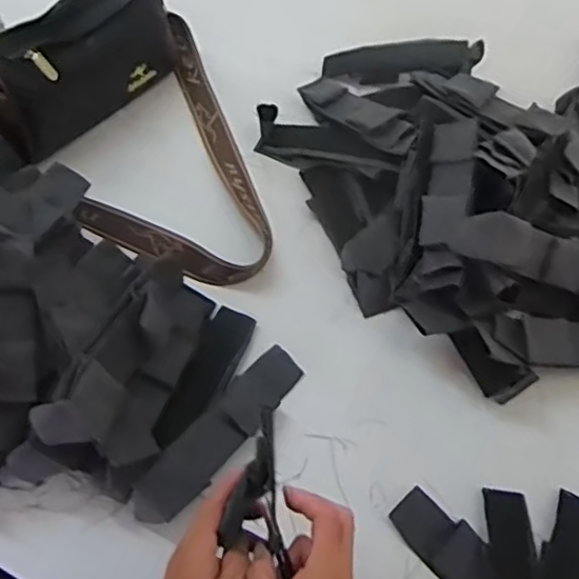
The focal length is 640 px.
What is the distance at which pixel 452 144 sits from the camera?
0.674 m

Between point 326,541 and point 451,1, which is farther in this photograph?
point 451,1

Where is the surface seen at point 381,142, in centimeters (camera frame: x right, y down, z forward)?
(10.1, -16.1, 70.0)

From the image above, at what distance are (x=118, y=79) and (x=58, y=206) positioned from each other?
232 millimetres

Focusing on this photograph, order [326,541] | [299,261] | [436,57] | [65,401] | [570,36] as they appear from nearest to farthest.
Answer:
[326,541] → [65,401] → [299,261] → [436,57] → [570,36]

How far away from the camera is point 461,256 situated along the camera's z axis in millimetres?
603

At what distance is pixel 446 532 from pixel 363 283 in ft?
0.835

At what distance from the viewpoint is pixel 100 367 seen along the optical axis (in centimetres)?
53.2

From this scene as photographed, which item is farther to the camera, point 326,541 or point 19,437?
point 19,437

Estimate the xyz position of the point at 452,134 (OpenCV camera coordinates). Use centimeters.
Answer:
(17.4, -16.6, 68.0)

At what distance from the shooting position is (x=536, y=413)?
638 millimetres

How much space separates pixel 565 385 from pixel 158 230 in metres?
0.463

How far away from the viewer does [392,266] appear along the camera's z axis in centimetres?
65.7

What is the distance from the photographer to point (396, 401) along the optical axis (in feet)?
2.095

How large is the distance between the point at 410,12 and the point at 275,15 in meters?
0.220

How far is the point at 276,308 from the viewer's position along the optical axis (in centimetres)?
68.4

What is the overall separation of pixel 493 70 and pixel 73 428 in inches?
28.82

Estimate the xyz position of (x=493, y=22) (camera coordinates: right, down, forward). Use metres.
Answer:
(0.322, -0.422, 1.007)

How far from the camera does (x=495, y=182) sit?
63.7 cm

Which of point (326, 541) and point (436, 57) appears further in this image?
point (436, 57)

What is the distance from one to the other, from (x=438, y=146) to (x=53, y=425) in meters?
0.465

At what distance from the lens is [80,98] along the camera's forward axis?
749mm

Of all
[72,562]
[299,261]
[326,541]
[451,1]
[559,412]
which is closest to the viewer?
[326,541]
